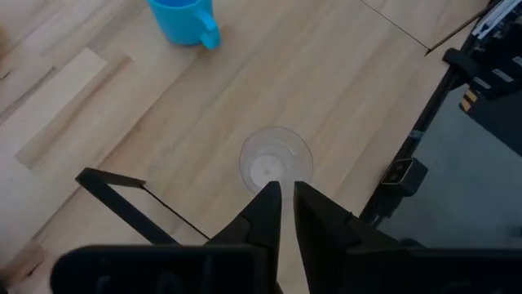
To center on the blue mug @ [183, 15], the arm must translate left.
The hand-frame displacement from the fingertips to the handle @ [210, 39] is 8.1cm left, 7.3cm up and 28.2cm forward.
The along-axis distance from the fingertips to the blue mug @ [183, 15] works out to 27.0cm.
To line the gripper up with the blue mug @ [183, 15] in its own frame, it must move 10.0cm up.
